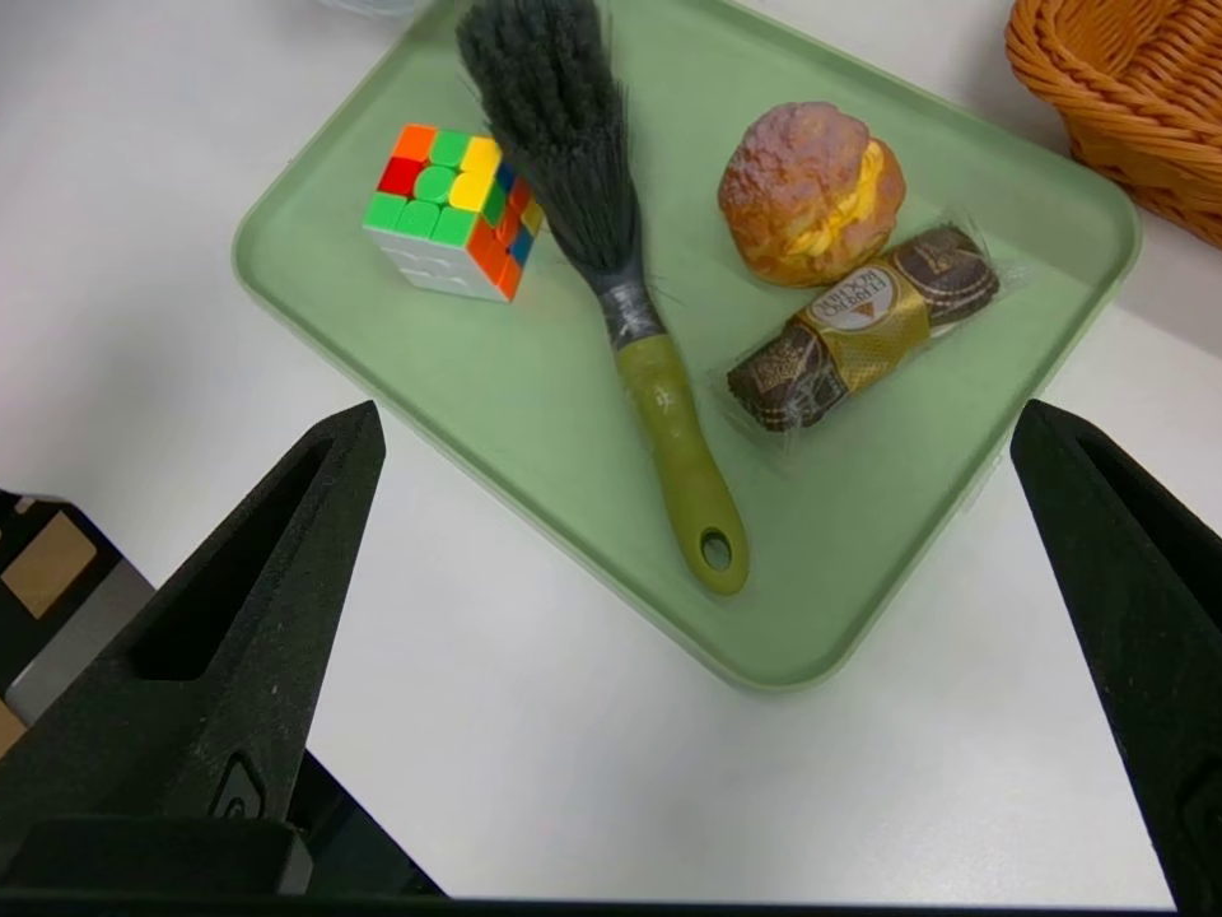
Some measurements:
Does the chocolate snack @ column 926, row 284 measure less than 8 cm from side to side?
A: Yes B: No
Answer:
A
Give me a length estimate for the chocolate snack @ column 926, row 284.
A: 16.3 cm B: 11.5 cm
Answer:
B
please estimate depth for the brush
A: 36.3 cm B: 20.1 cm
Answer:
A
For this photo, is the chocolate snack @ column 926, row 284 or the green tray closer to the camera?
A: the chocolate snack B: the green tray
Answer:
A
